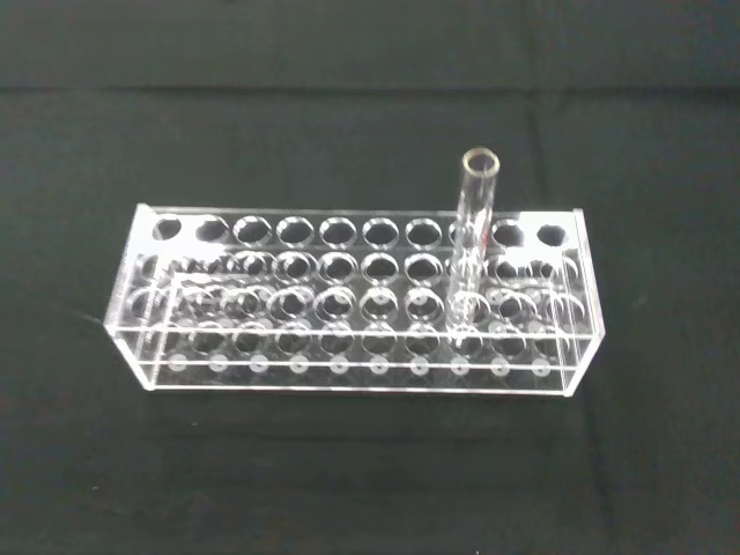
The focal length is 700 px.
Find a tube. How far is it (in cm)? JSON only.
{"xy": [472, 248], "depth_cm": 35.7}
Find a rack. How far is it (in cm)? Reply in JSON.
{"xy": [348, 304], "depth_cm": 39.0}
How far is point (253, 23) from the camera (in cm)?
60.8
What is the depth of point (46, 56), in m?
0.588
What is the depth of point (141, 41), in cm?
59.7
